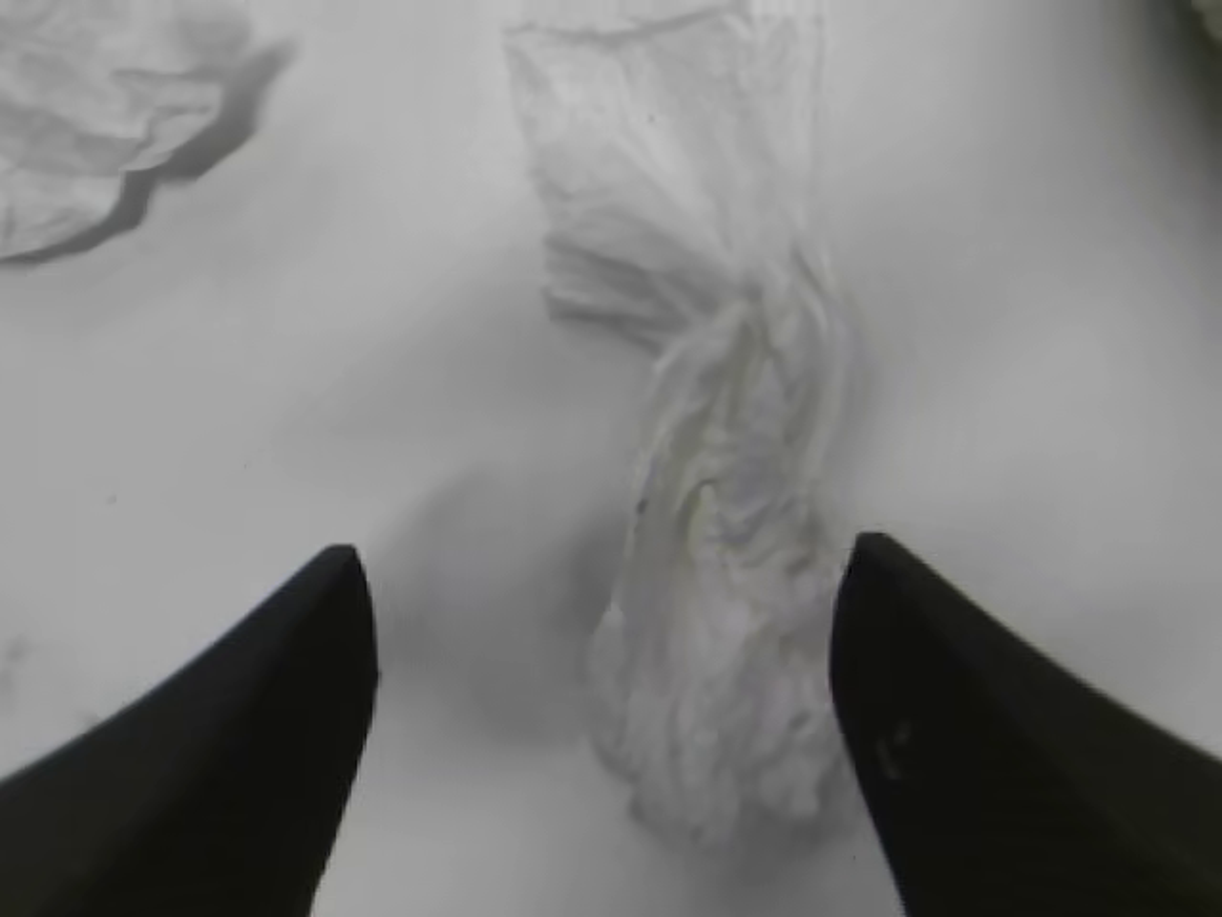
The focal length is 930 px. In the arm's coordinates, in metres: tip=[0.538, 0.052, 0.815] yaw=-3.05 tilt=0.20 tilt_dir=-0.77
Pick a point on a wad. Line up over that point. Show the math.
Wad: pixel (716, 554)
Spot straight below the gripper: (623, 544)
Offset right in the picture: about 0.015 m
Offset up in the picture: about -0.003 m
Picture right, in the arm's axes = (cos(yaw), sin(yaw)) = (cos(-3.05), sin(-3.05)) = (-0.996, -0.091)
Picture up, in the arm's axes = (-sin(yaw), cos(yaw)) = (0.091, -0.996)
Move = offset right * picture right + offset up * picture up = 0.015 * (-0.996, -0.091) + (-0.003) * (0.091, -0.996) = (-0.015, 0.002) m
New position = tip + move = (0.538, 0.052) + (-0.015, 0.002) = (0.523, 0.054) m
Distance to move = sqrt((-0.015)^2 + 0.002^2) = 0.015 m
Lined up before moving (within 0.02 m)? 0.015 < 0.02, so yes
